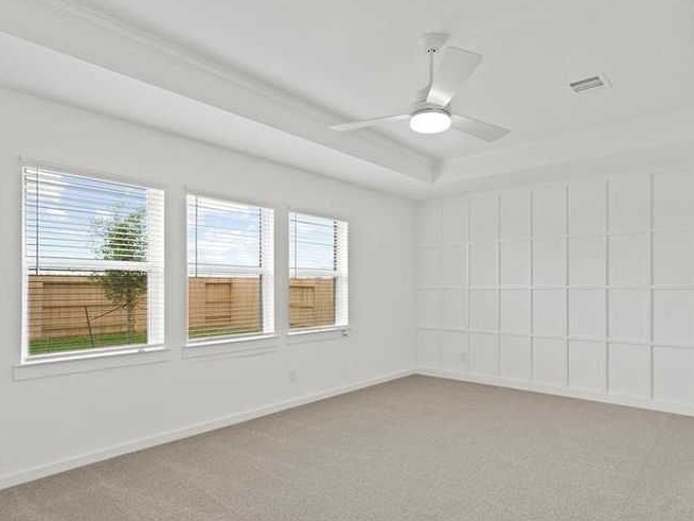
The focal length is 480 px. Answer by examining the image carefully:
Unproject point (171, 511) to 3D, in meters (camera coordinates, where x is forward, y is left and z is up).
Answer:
(2.77, 1.01, -1.45)

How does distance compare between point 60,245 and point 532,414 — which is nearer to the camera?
point 60,245

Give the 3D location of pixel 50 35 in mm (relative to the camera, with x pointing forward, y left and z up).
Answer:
(2706, 1574, 1193)

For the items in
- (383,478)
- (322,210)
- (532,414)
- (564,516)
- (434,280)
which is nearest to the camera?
(564,516)

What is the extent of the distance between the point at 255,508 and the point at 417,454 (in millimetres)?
1364

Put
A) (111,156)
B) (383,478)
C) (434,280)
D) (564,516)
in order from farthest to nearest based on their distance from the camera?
(434,280) > (111,156) > (383,478) > (564,516)

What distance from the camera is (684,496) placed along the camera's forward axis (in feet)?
9.16

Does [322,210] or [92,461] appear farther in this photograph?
[322,210]

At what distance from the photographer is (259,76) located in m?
3.62

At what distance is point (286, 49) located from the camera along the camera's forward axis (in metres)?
3.20

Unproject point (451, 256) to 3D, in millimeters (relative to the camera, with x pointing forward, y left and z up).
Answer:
(6580, -1464, 51)

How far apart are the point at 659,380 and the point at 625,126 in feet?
8.50

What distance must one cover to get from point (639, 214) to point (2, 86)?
221 inches

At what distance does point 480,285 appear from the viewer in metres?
6.25

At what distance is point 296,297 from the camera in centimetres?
534

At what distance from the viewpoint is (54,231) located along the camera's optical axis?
352 cm

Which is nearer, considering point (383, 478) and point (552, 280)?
point (383, 478)

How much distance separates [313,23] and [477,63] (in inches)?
38.9

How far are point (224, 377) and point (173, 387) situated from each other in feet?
1.65

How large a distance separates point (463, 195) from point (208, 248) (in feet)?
11.6

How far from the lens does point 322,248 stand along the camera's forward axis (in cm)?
566

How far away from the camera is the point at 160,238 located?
13.5 feet

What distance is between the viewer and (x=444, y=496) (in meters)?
2.89
